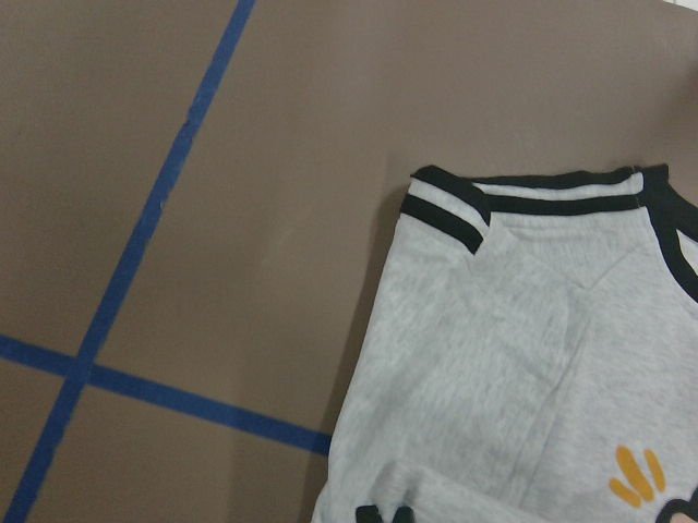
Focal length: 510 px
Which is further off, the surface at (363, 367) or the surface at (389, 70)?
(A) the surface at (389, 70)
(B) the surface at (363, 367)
A

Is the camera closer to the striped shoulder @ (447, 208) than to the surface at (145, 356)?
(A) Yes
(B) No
B

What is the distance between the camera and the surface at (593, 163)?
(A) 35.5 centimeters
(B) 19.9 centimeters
A

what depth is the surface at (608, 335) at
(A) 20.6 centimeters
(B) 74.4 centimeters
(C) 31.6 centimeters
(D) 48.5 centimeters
C

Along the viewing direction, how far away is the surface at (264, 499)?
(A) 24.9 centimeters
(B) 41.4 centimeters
A

